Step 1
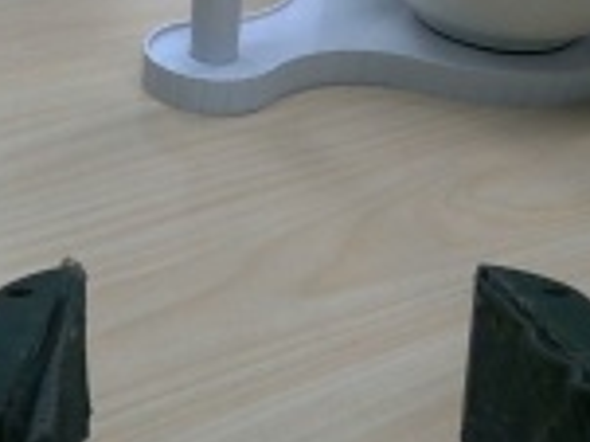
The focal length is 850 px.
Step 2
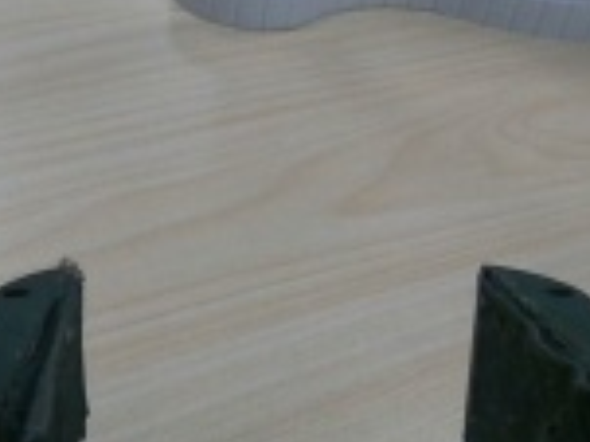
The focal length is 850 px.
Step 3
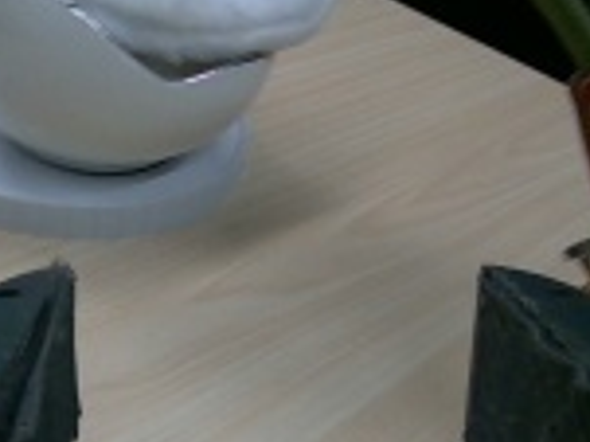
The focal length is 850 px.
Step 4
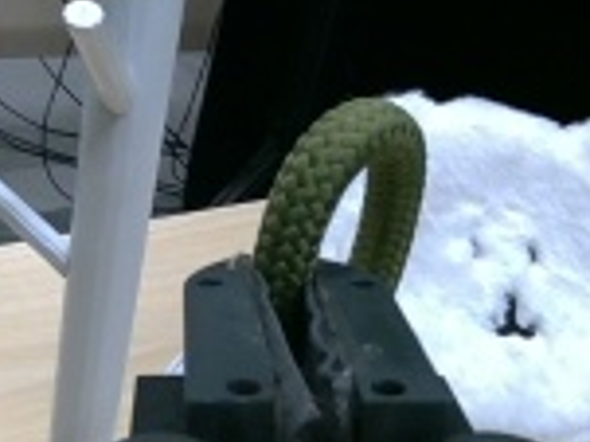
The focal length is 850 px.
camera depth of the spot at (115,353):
9.2 inches
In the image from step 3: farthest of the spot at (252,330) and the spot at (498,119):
the spot at (498,119)
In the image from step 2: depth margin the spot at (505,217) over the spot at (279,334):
2.0 inches
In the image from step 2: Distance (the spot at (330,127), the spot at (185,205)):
2.5 inches
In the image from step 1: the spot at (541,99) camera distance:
14.7 inches
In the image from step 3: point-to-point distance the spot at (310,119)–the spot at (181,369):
8.0 inches
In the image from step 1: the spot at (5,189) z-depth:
10.9 inches
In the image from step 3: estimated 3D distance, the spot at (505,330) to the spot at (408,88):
16.7 inches
